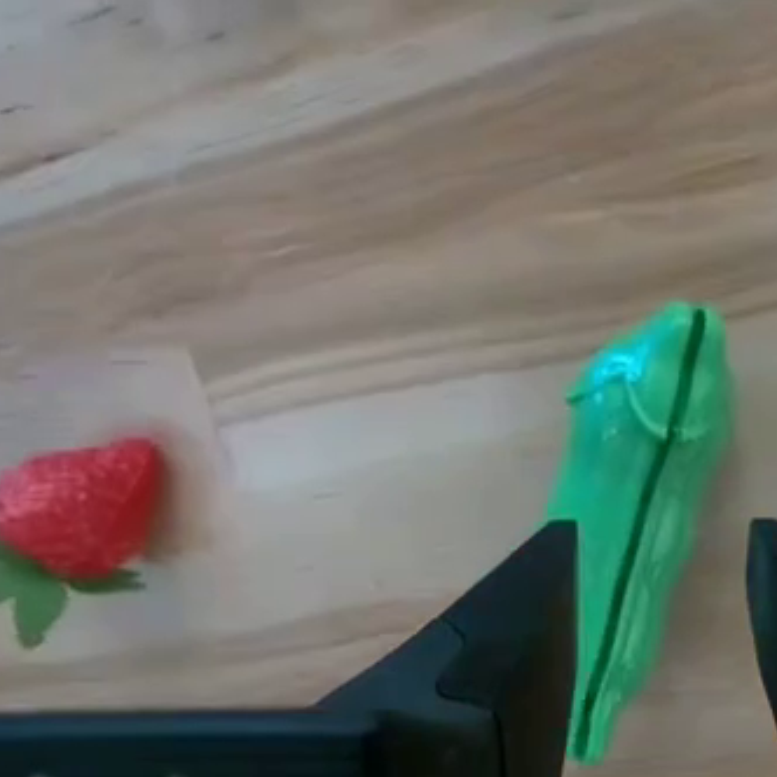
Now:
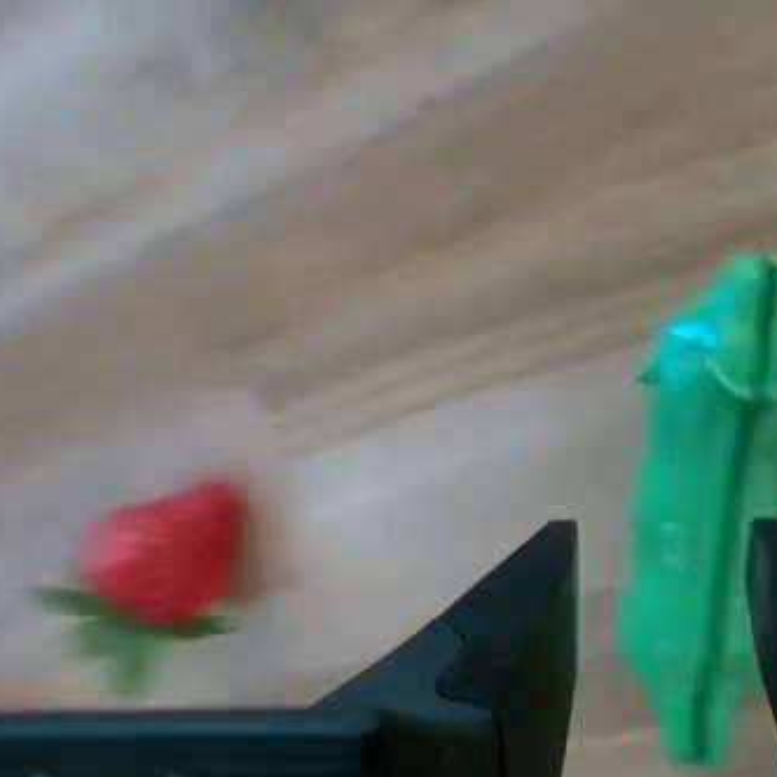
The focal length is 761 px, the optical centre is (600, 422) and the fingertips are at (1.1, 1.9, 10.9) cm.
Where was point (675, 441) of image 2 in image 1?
[593, 462]
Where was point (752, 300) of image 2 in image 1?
[677, 346]
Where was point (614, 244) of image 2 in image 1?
[560, 265]
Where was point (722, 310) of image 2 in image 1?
[649, 350]
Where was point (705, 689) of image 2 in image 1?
[595, 690]
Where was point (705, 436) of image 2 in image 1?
[621, 462]
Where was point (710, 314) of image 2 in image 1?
[638, 351]
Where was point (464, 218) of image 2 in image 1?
[420, 217]
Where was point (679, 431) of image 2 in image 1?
[597, 454]
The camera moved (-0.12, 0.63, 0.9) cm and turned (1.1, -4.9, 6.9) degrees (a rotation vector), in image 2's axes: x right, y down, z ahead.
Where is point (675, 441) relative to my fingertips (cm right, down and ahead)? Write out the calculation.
Same point in image 1: (593, 462)
Lens distortion: small
Corrected for the turn = (593, 462) rotated by (-1.1, 4.9, -6.9) degrees = (664, 473)
Disparity in y = 473 - 441 = 32 px
Pixels from centre = 473 - 422 = 51 px
Depth = (focal length * move down - pixels from centre * move ahead) / disparity = (761 * 0.63 - 51 * 0.9) / 32 = (479.43 - 45.9) / 32 = 433.53 / 32 = 13.5 cm
Right of the camera = (x - centre x) * depth / focal length = (675 - 600) * 13.5 / 761 = 1.3 cm
Down from the camera = (y - centre y) * depth / focal length = (441 - 422) * 13.5 / 761 = 0.3 cm
From the fingertips = (right, down, depth) - fingertips = (1.3, 0.3, 13.5) - (1.1, 1.9, 10.9) = (0.2, -1.6, 2.6) cm
If I closed now, would that point be between the fingertips? no
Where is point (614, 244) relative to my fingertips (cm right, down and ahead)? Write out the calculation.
Same point in image 1: (560, 265)
Lens distortion: small
Corrected for the turn = (560, 265) rotated by (-1.1, 4.9, -6.9) degrees = (607, 282)
Disparity in y = 282 - 244 = 38 px
Pixels from centre = 282 - 422 = -140 px
Depth = (focal length * move down - pixels from centre * move ahead) / disparity = (761 * 0.63 - (-140) * 0.9) / 38 = (479.43 - (-126)) / 38 = 605.43 / 38 = 15.9 cm
Right of the camera = (x - centre x) * depth / focal length = (614 - 600) * 15.9 / 761 = 0.3 cm
Down from the camera = (y - centre y) * depth / focal length = (244 - 422) * 15.9 / 761 = -3.7 cm
From the fingertips = (right, down, depth) - fingertips = (0.3, -3.7, 15.9) - (1.1, 1.9, 10.9) = (-0.8, -5.6, 5.0) cm
If I closed now, would that point be between the fingertips? no
